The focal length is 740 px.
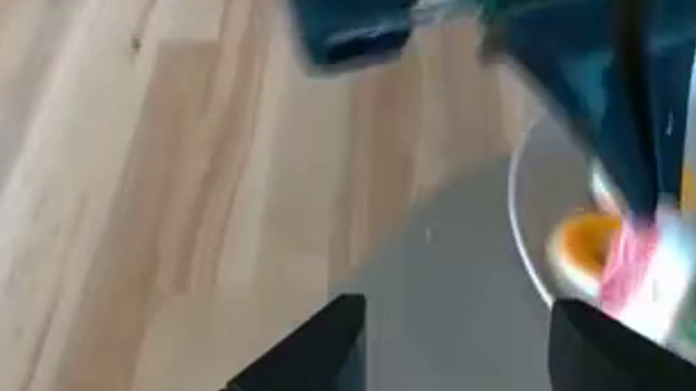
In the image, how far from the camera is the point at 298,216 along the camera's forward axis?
36.1cm

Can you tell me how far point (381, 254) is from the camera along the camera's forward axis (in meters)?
0.341

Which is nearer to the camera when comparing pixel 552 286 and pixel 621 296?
pixel 621 296

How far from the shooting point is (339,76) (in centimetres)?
42.2

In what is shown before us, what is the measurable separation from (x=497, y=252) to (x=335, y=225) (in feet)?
0.256

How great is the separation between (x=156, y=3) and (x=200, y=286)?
21.9 centimetres

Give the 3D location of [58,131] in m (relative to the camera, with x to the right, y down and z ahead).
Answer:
(-0.155, -0.035, 0.413)

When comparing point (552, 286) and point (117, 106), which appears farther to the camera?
point (117, 106)

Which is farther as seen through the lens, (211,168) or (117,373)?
(211,168)

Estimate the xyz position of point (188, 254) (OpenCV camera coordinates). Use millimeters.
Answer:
(-74, 28, 354)

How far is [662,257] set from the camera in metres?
0.228

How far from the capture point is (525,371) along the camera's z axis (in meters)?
0.297

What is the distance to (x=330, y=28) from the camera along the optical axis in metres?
0.211

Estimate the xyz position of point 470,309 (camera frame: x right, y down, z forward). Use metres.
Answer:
(0.054, 0.050, 0.318)

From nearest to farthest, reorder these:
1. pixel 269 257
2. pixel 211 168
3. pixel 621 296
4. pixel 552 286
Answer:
pixel 621 296 → pixel 552 286 → pixel 269 257 → pixel 211 168

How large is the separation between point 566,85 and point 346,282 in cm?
15.2

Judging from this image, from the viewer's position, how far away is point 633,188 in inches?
8.71

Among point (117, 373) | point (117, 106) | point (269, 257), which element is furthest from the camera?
point (117, 106)

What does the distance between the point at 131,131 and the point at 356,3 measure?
0.235 metres

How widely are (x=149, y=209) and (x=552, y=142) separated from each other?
0.650ft

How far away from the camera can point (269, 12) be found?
1.516 ft

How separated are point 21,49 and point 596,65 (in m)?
0.369

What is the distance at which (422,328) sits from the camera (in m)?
0.315
